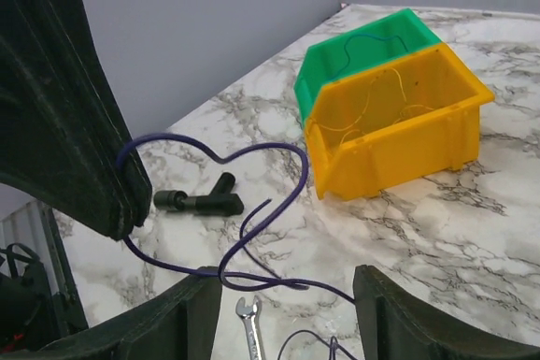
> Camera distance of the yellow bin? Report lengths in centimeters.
42.9 cm
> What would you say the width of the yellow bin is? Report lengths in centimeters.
13.1 cm
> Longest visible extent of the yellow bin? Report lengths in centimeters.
19.2 cm
